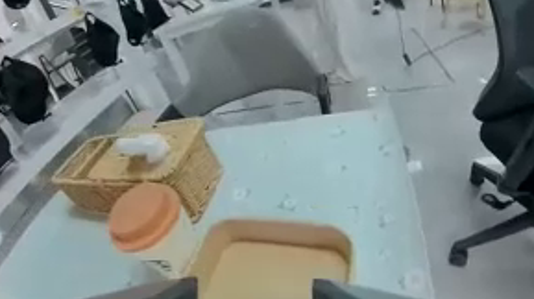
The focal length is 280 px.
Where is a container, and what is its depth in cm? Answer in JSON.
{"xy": [148, 220], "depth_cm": 26.0}
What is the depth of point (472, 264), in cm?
76.4
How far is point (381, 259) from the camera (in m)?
0.27
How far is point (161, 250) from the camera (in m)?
0.27
